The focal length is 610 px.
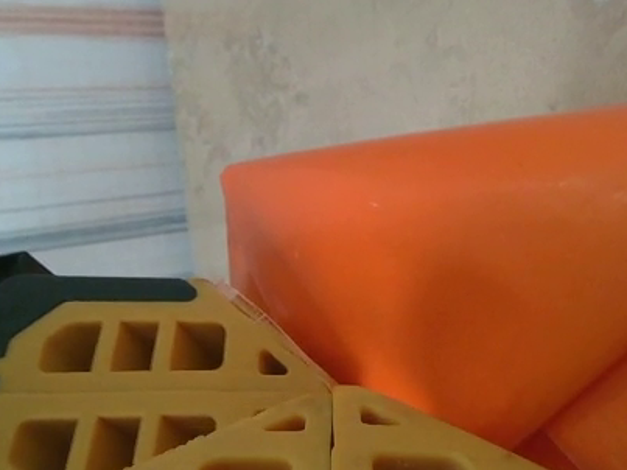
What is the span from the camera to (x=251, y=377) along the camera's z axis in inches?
4.48

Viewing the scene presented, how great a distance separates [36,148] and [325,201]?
0.598 m

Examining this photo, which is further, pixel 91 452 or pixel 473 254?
pixel 91 452

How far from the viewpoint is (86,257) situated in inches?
25.91

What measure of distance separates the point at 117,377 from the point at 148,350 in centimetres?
1.2

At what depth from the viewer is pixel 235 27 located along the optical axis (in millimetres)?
495

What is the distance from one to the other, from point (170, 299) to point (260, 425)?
1.98 inches

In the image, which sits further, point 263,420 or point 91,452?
point 91,452

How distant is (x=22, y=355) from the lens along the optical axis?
4.56 inches

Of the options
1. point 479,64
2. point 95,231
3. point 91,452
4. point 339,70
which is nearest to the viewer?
point 91,452

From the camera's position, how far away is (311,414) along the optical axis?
8.4 cm

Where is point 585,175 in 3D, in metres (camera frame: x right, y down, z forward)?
(0.031, -0.007, 0.068)

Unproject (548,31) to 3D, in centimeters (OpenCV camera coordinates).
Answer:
(9.6, -8.3, 24.2)

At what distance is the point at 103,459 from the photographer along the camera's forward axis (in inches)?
4.22

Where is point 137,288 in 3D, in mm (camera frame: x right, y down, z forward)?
(-36, 11, 126)

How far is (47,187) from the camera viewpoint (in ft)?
2.088

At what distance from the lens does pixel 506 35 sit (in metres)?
0.261

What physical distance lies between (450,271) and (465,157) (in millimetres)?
16

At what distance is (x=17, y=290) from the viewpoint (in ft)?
0.408

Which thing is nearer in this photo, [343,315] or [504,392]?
[504,392]

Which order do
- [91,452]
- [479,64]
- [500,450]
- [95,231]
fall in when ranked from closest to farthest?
[500,450]
[91,452]
[479,64]
[95,231]

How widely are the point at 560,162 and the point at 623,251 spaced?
1.2cm

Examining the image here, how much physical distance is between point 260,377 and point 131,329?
0.028 meters
